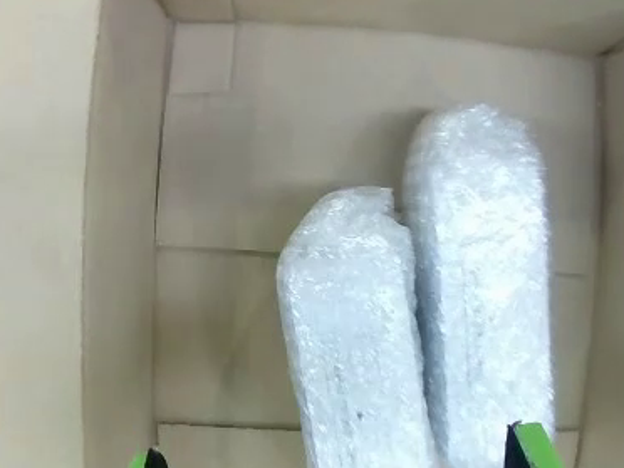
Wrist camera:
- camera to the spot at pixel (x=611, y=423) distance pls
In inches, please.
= 11.3
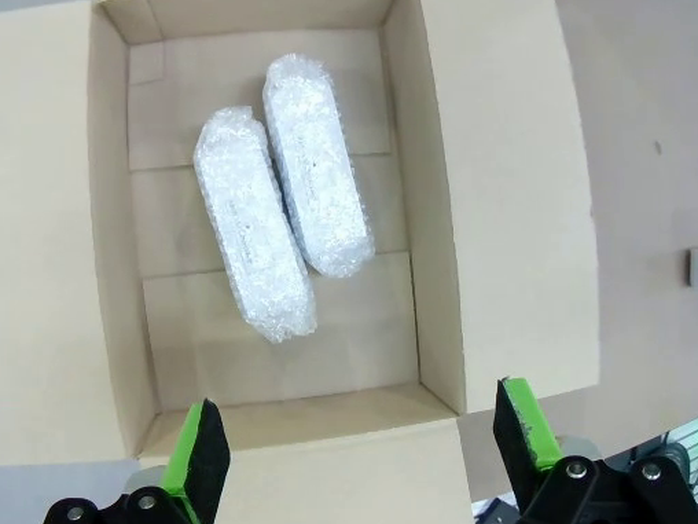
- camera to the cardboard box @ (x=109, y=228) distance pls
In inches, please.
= 13.6
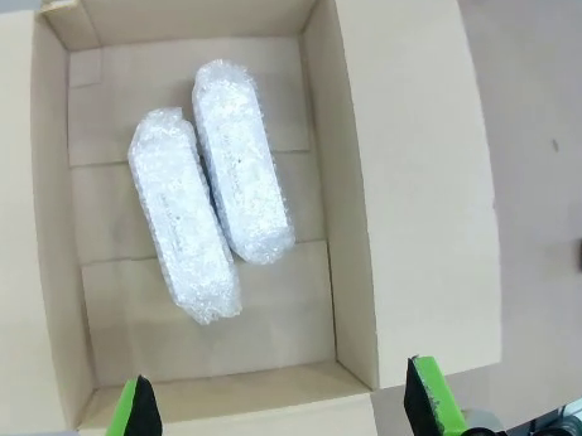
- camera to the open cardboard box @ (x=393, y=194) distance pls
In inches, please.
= 14.2
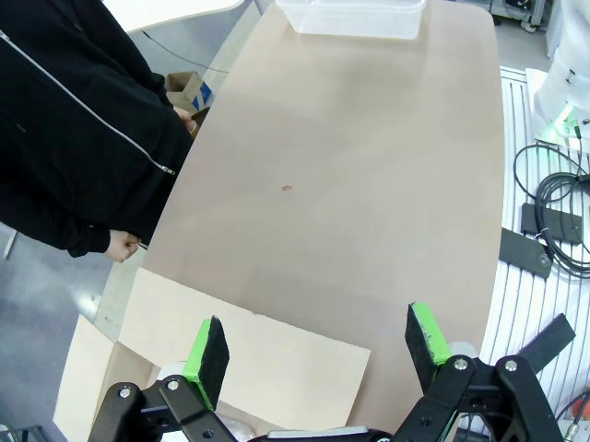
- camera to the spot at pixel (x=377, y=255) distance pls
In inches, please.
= 19.0
